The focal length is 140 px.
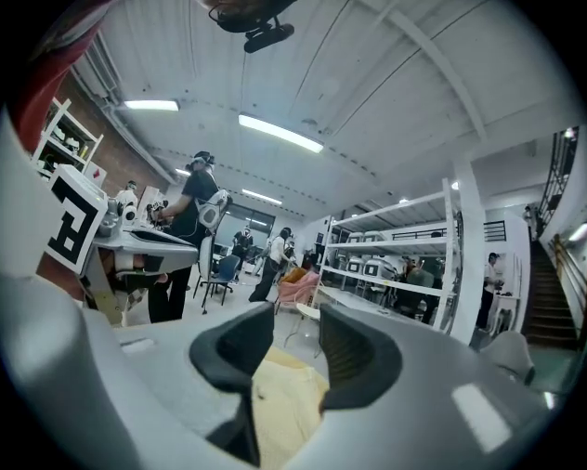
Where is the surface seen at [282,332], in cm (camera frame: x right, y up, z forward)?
(-15.4, -135.9, 172.8)

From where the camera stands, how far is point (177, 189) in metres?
4.407

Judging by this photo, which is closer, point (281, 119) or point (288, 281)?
point (281, 119)

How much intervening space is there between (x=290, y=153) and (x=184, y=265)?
110.87 inches

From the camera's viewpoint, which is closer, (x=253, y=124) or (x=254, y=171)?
(x=253, y=124)

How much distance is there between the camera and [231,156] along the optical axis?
288.7cm

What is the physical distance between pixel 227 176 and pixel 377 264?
4.366 meters

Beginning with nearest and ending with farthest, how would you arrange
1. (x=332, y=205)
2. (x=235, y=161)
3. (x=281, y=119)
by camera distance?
(x=281, y=119), (x=235, y=161), (x=332, y=205)

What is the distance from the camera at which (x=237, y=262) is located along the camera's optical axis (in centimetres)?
217.3

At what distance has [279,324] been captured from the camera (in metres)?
1.916

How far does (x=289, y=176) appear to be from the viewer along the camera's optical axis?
323.0 centimetres

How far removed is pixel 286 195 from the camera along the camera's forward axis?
4.296 m

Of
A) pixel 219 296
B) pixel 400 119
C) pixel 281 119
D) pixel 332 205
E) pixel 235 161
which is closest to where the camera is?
pixel 400 119

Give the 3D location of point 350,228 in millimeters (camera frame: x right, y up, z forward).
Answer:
(1116, 117, 2605)

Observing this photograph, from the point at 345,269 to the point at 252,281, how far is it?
2.950m

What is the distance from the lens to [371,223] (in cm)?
204.6

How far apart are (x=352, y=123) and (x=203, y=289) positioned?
12.024 feet

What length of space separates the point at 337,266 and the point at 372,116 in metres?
2.304

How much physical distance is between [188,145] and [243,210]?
3.063 m

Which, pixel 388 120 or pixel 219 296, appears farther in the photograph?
pixel 219 296

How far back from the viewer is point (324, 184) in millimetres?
3193

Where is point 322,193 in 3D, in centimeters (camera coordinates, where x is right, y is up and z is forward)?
(79.0, 112.1, 363.8)

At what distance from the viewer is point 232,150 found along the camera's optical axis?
2.687m
